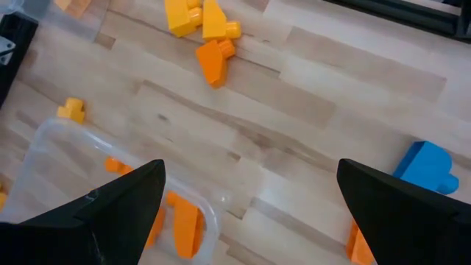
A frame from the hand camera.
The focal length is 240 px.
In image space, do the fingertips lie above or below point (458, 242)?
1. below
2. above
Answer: 2
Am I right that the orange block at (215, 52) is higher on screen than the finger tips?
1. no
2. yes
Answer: 2
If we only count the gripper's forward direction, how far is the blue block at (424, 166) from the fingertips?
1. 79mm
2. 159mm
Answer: 2
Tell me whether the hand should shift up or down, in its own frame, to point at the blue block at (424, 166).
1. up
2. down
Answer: 2
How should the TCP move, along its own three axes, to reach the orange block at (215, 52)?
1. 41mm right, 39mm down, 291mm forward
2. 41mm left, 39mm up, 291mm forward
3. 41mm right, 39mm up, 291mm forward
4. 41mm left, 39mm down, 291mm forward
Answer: 2
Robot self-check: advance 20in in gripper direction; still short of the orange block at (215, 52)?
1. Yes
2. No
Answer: 2
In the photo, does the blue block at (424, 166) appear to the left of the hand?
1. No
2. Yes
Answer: 1
